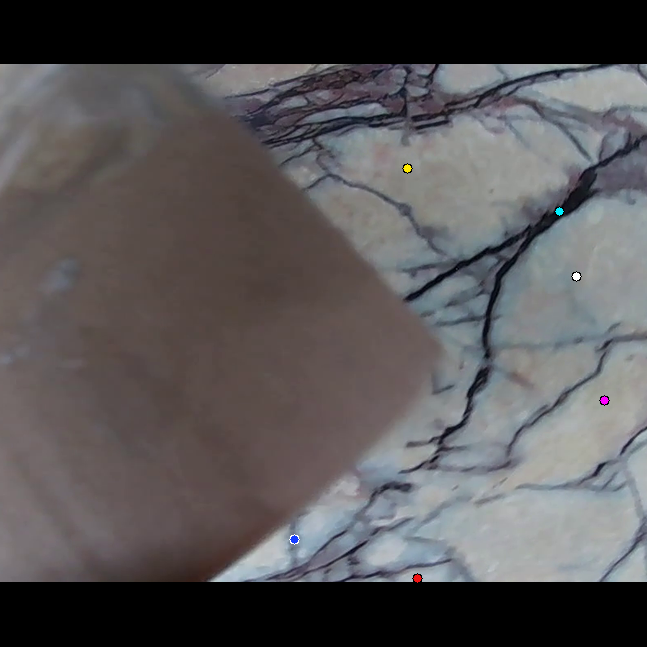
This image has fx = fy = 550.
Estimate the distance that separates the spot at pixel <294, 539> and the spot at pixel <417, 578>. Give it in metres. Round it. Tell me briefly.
About 0.05 m.

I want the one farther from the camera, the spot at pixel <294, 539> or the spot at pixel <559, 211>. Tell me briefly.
The spot at pixel <559, 211>.

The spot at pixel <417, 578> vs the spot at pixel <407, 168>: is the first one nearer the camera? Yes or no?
yes

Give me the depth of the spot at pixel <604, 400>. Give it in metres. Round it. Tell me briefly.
0.22 m from the camera.

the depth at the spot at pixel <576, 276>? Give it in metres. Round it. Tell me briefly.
About 0.23 m.

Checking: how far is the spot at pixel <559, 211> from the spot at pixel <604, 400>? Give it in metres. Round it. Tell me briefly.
Just about 0.09 m.

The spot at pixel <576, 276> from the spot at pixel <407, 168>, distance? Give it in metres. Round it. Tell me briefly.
About 0.10 m.

